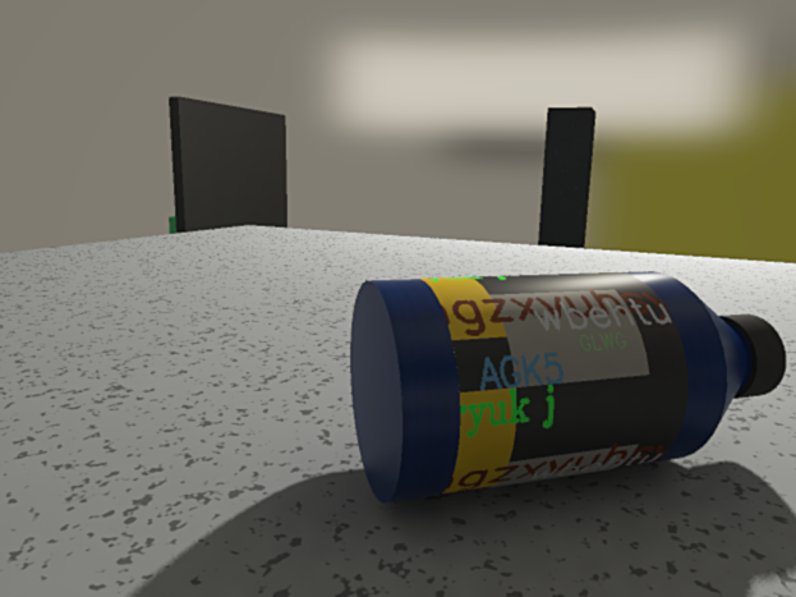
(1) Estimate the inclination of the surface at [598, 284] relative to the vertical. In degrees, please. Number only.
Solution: 75
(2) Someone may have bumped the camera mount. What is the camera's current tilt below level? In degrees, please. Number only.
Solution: 12
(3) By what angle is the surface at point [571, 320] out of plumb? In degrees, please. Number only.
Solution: 48
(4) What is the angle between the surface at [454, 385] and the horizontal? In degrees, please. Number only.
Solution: 68
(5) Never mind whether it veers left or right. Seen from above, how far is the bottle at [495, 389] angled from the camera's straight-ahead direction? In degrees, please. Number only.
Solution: 74
